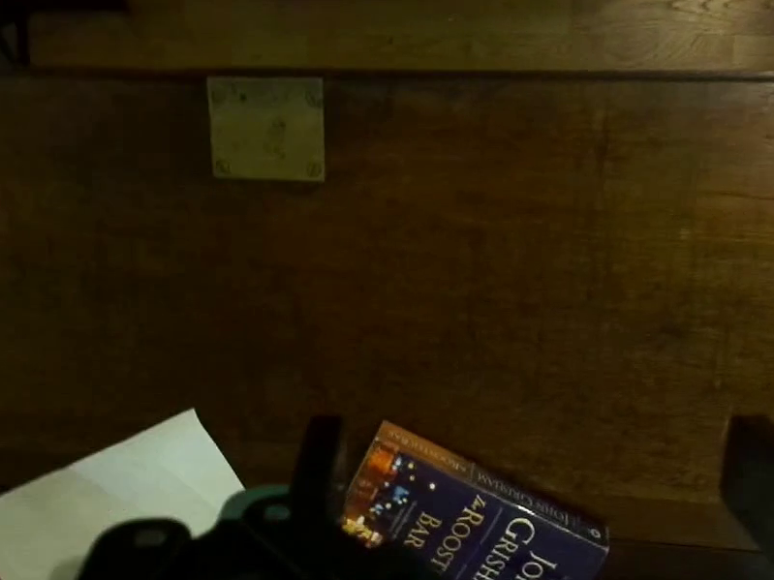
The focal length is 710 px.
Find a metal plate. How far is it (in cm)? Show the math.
Pixel: (266, 110)
Endpoints: (210, 129), (323, 129)
Apparent size = 323 - 210 = 113 px
True size ≈ 7.8 cm
Distance from the camera = focal length * true size / apparent size = 710 * 7.8 / 113 = 49.0 cm
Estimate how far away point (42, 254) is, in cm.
53.2
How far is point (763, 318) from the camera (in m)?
0.476
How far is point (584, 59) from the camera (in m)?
1.257
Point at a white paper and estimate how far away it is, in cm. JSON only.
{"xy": [158, 475], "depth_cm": 57.7}
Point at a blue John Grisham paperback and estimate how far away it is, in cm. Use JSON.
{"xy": [511, 548], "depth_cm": 52.4}
